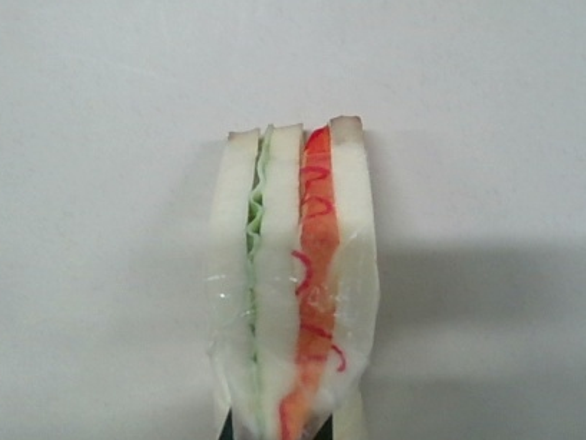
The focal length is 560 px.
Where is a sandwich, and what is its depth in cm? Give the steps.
Location: (294, 267)
Edges: (212, 354), (372, 345)
Size in the image = √((372 − 212)² + (354 − 345)²) = 160 px
Actual size ≈ 3.9 cm
Distance from the camera = focal length × actual size ÷ size in the image = 560 × 3.9 ÷ 160 = 13.7 cm
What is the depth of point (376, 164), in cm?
20.6
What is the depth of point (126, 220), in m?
0.209
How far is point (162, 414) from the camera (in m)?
0.221
